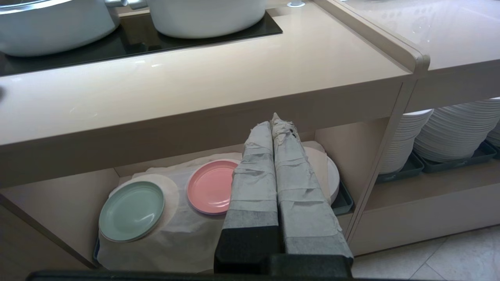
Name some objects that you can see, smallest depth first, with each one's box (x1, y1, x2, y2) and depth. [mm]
silver cooking pot: [0, 0, 120, 57], 571 mm
black induction cooktop: [0, 12, 282, 76], 693 mm
white cloth: [97, 153, 241, 273], 720 mm
green plate: [99, 181, 165, 242], 762 mm
dark gray tray: [331, 179, 354, 216], 781 mm
pink plate: [187, 160, 238, 214], 796 mm
white plate: [327, 157, 340, 203], 809 mm
dark gray tray: [375, 152, 424, 184], 876 mm
dark gray tray: [415, 142, 497, 173], 891 mm

